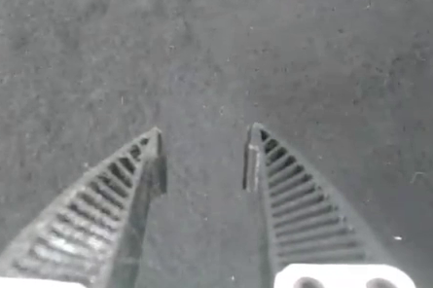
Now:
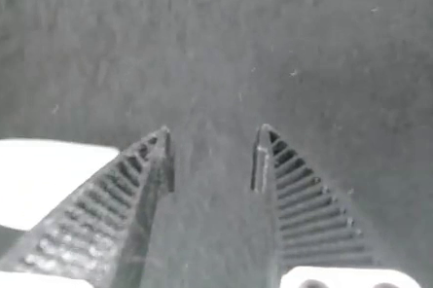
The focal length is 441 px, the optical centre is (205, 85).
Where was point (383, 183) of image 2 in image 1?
[255, 264]
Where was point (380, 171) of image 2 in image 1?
[249, 253]
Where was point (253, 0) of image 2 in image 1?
[104, 131]
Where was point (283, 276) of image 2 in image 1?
on the gripper
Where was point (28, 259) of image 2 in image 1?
on the gripper
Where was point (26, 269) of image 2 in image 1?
on the gripper
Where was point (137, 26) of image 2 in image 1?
[14, 184]
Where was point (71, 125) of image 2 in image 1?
out of view
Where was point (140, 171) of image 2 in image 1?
on the gripper
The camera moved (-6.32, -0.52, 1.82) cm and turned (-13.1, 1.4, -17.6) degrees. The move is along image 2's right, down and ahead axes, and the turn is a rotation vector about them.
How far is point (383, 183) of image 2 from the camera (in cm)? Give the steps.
Match in image 1: (255, 264)
Lens distortion: small
Corrected for the turn = (255, 264) rotated by (13.1, -1.4, 17.6) degrees = (203, 161)
Parallax in x = 203 − 383 = -180 px
Pixels from centre = 203 − 205 = -2 px
Depth = (focal length × move right − pixels from centre × move ahead) / parallax = (441 × (-6.32) − (-2) × 1.82) / (-180) = (-2787.12 − (-3.64)) / (-180) = -2783.48 / (-180) = 15.5 cm
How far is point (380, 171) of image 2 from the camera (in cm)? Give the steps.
Match in image 1: (249, 253)
Lens distortion: small
Corrected for the turn = (249, 253) rotated by (13.1, -1.4, 17.6) degrees = (201, 150)
Parallax in x = 201 − 380 = -179 px
Pixels from centre = 201 − 205 = -4 px
Depth = (focal length × move right − pixels from centre × move ahead) / parallax = (441 × (-6.32) − (-4) × 1.82) / (-179) = (-2787.12 − (-7.28)) / (-179) = -2779.84 / (-179) = 15.5 cm
